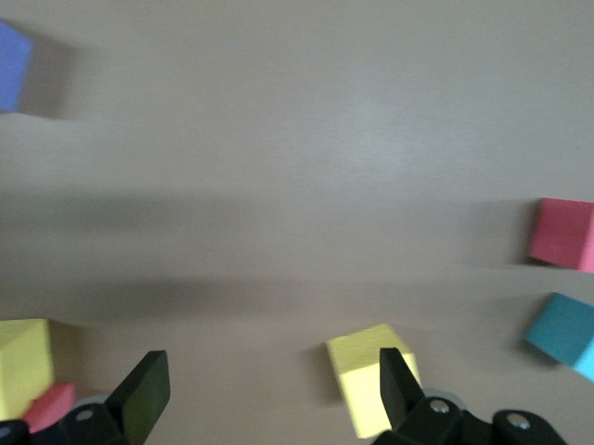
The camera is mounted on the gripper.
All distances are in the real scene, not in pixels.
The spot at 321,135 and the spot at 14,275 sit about 0.292 meters from each other.
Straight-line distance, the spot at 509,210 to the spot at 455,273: 0.080 meters.
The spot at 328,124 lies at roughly 0.317 meters from the camera.
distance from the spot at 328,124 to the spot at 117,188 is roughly 0.190 meters
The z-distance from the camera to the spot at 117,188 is 0.305 meters.
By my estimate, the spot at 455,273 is 0.351 meters from the camera.
